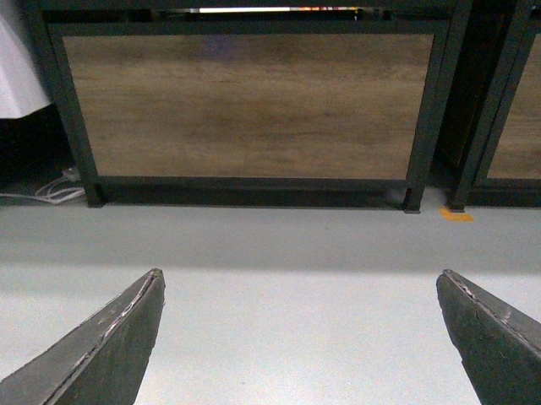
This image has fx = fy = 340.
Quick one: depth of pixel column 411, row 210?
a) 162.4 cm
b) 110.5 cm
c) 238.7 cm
b) 110.5 cm
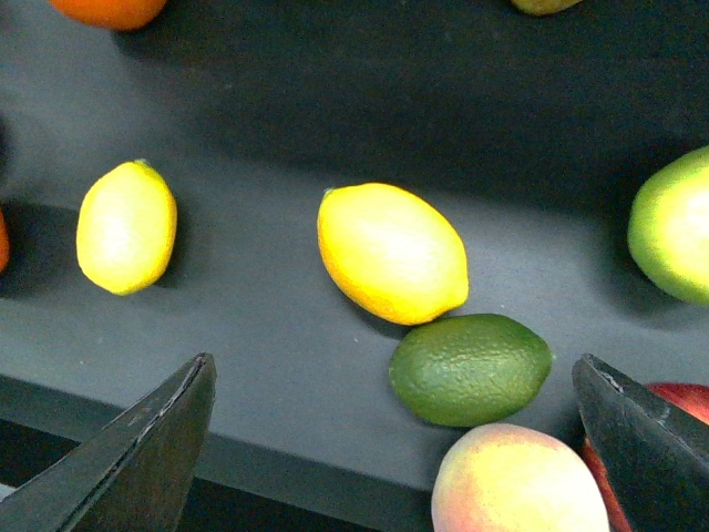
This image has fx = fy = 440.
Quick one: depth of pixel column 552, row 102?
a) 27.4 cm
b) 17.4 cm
a) 27.4 cm
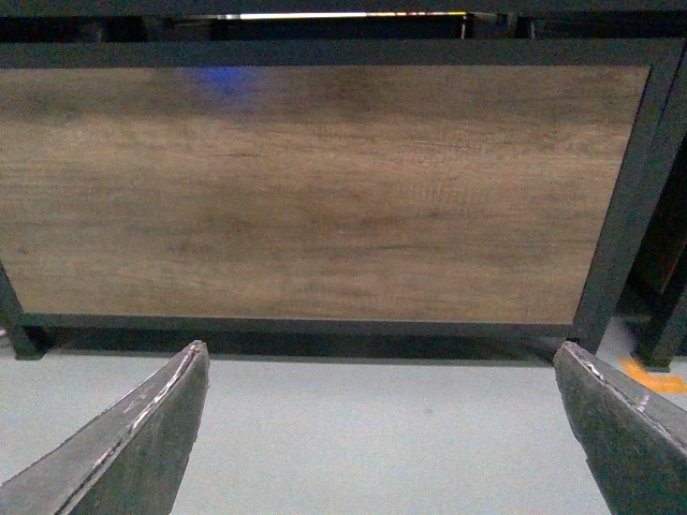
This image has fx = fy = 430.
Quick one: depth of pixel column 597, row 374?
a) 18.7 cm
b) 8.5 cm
b) 8.5 cm
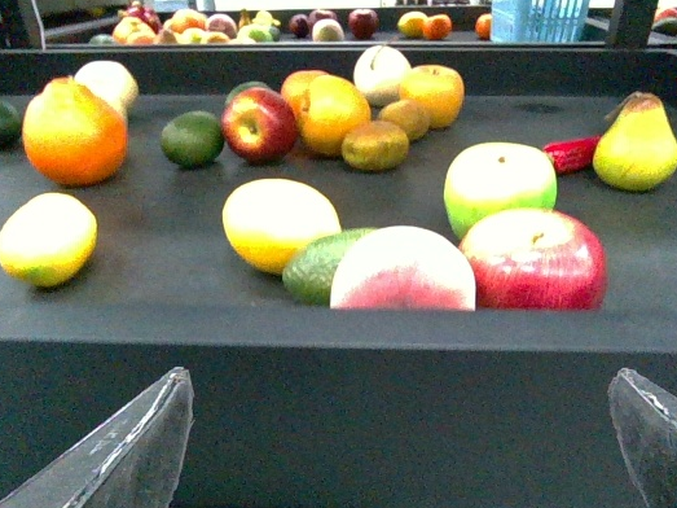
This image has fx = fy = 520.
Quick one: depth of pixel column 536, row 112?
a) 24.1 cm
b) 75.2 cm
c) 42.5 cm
b) 75.2 cm
